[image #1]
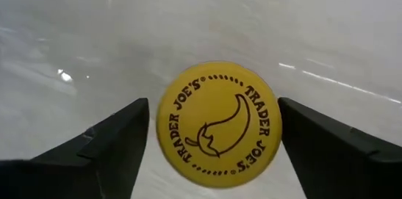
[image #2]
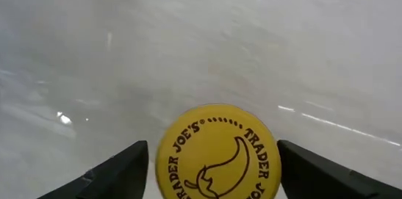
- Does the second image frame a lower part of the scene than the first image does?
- no
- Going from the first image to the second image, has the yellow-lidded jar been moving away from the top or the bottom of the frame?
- the top
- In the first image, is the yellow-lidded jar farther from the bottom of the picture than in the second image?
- yes
